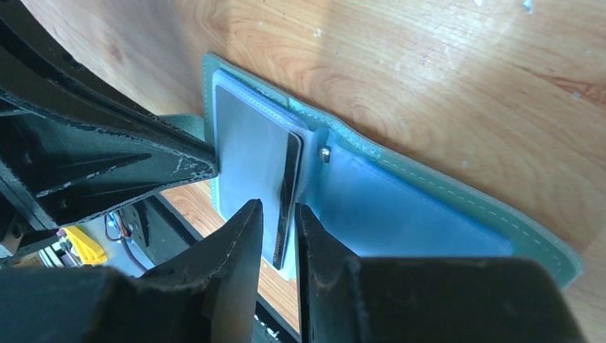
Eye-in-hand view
How far away does point [188, 91] sit from the point where this was shot, in metres? 0.186 m
Is it the case that point [520, 17] lies farther from the camera than point [327, 20]? No
Please tell me whether point [120, 158] or point [377, 127] is farther from the camera. Point [120, 158]
So is point [127, 150] further from the camera than 0.3 m, would you say? No
